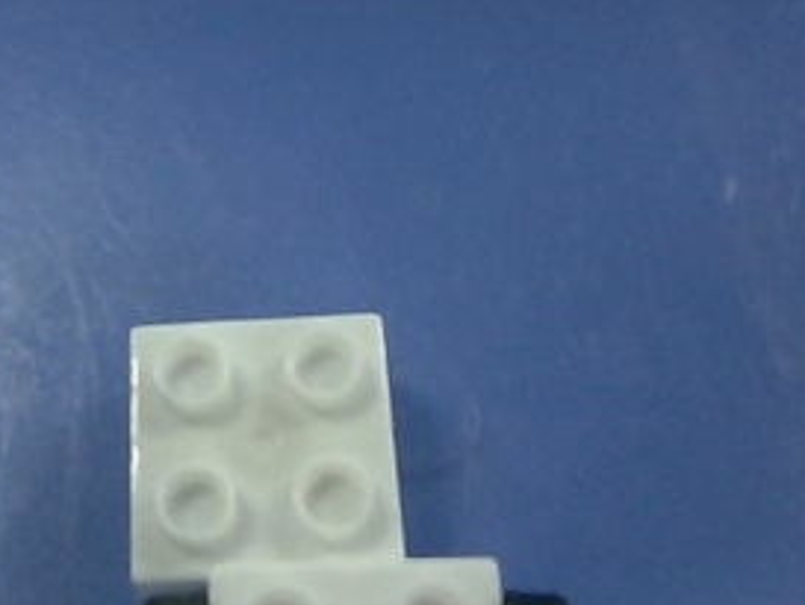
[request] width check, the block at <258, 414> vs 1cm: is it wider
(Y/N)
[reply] Y
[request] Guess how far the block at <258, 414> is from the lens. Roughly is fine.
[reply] 16cm, roughly.
